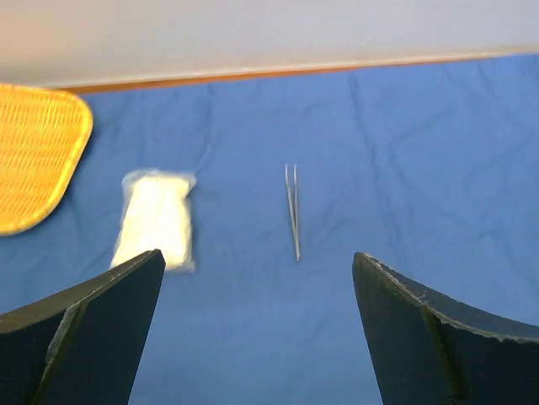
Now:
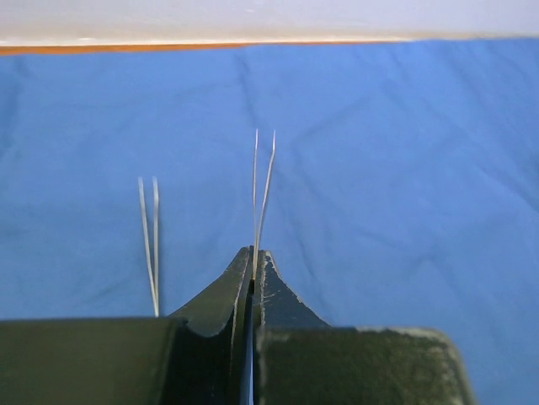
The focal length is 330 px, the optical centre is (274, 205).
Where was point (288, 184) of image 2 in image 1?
[383, 174]
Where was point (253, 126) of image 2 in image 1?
[360, 131]
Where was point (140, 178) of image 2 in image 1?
[285, 164]
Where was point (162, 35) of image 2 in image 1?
[295, 62]
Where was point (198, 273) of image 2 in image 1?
[321, 227]
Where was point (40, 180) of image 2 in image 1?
[227, 163]
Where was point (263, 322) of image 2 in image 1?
on the gripper
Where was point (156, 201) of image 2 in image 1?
[295, 179]
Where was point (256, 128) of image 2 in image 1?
[362, 133]
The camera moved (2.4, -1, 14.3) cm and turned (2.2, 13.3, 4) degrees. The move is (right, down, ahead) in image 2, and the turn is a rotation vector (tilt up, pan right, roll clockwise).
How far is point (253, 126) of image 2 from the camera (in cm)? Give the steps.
Same point in image 1: (360, 131)
Lens distortion: small
Corrected for the turn = (360, 131) rotated by (-2.2, -13.3, -4) degrees = (277, 143)
Disparity in x = 277 − 253 = 24 px
Pixels from centre = 277 − 274 = 3 px
Depth = (focal length × move right − pixels from centre × move ahead) / disparity = (330 × 2.4 − 3 × 14.3) / 24 = (792 − 42.9) / 24 = 749.1 / 24 = 31.2 cm
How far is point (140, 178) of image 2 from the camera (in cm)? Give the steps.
Same point in image 1: (285, 164)
Lens distortion: small
Corrected for the turn = (285, 164) rotated by (-2.2, -13.3, -4) degrees = (205, 178)
Disparity in x = 205 − 140 = 65 px
Pixels from centre = 205 − 274 = -69 px
Depth = (focal length × move right − pixels from centre × move ahead) / disparity = (330 × 2.4 − (-69) × 14.3) / 65 = (792 − (-986.7)) / 65 = 1778.7 / 65 = 27.4 cm
